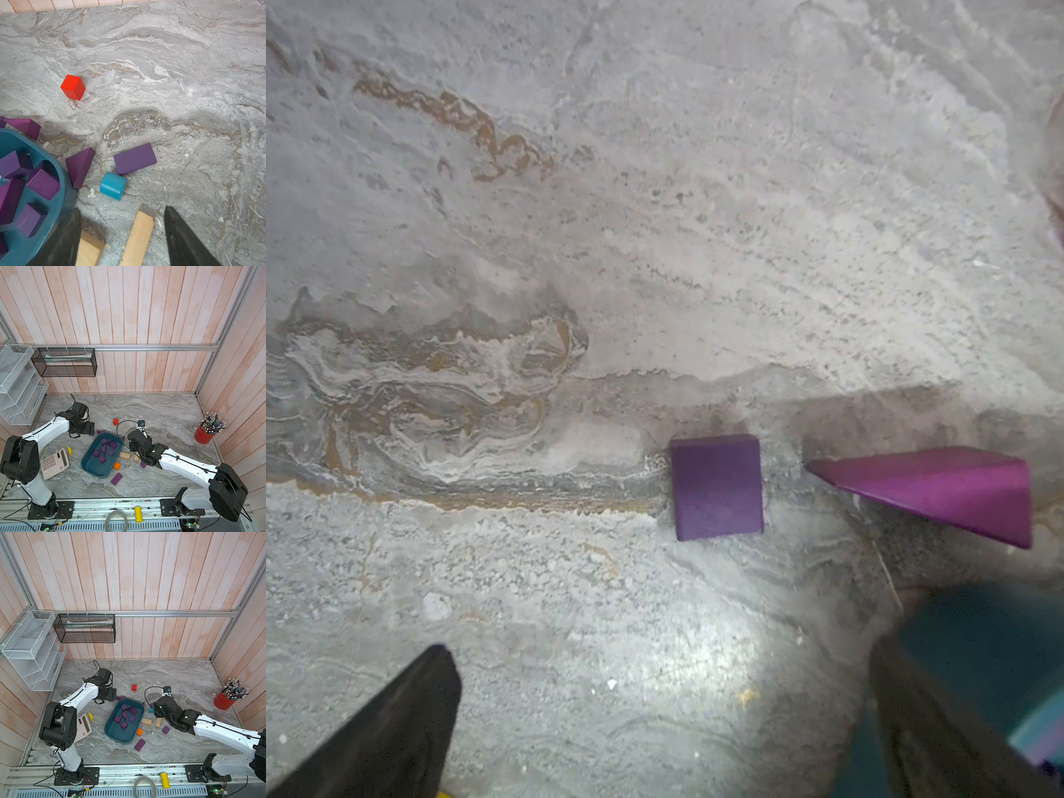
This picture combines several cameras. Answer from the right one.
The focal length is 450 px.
To pick up the purple cube at (718, 486), how wide is it across in centimeters? Use a full sentence.
Answer: The width of the purple cube at (718, 486) is 2.9 cm.
How far from the camera would you say the purple cube at (718, 486) is in centimeters? Use a full sentence.
Answer: The distance from the camera to the purple cube at (718, 486) comes out to 14.4 cm.
Range to the purple wedge at (946, 489) in centimeters? Use a full sentence.
Answer: Looking through the camera, the purple wedge at (946, 489) is about 13.1 cm away.
